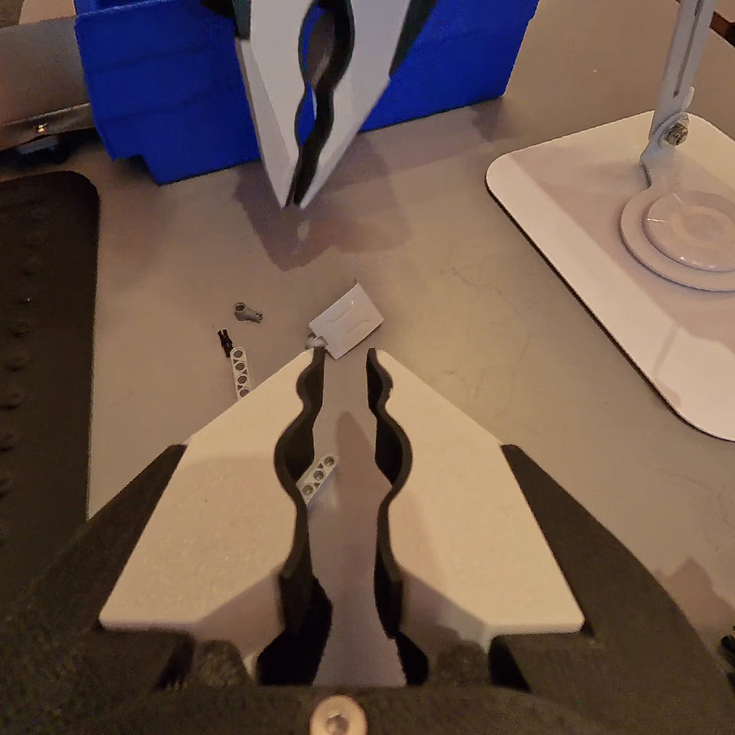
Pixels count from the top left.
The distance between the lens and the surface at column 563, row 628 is 2.5 in.
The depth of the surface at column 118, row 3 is 15.4 in.
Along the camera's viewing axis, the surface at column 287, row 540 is 2.8 in out.
